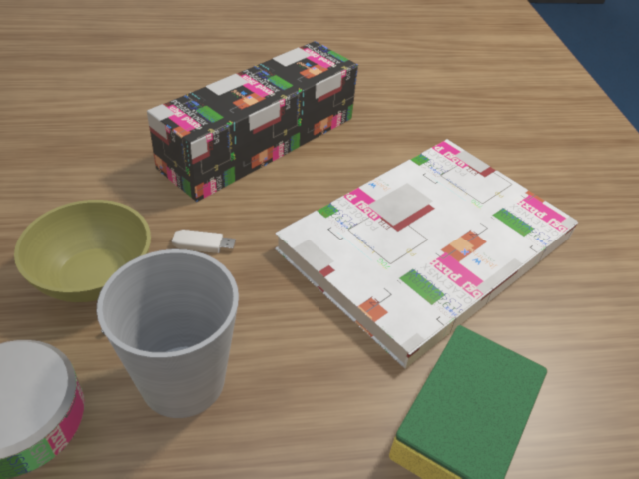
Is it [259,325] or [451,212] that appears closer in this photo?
[259,325]

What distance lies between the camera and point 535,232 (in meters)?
0.54

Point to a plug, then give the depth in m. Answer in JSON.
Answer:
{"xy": [202, 241], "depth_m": 0.517}

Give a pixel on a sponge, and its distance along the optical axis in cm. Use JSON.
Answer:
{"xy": [469, 411], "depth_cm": 39.1}

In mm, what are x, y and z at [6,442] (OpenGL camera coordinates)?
(-185, -120, -354)

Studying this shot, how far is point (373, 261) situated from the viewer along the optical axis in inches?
19.61

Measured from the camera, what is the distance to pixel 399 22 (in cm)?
86.0

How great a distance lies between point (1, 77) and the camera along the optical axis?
0.69 metres

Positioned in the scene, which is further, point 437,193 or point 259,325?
point 437,193

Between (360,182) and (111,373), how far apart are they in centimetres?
29.9

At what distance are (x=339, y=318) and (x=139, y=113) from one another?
13.59 inches

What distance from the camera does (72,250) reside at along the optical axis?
501mm

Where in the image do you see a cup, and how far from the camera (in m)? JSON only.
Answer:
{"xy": [171, 320], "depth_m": 0.427}

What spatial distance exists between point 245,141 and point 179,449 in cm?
28.8

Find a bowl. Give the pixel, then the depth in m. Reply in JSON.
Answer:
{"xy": [80, 247], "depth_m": 0.505}

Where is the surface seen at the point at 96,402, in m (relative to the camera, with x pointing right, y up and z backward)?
(-0.154, -0.113, -0.414)

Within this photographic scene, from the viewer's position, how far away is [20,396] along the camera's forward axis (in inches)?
14.78

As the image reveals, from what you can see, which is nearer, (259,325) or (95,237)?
(259,325)

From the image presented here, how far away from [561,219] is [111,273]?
0.40 m

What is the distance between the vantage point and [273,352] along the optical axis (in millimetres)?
453

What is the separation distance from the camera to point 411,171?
0.59 metres
